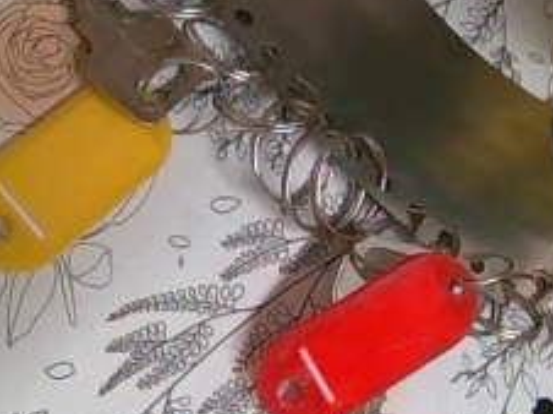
Tell me how wide the small red key at (341, 361) is. Give it in mm. Digits only. 19
Tell me the actual length of the small red key at (341, 361). Give it in mm. Digits only. 49
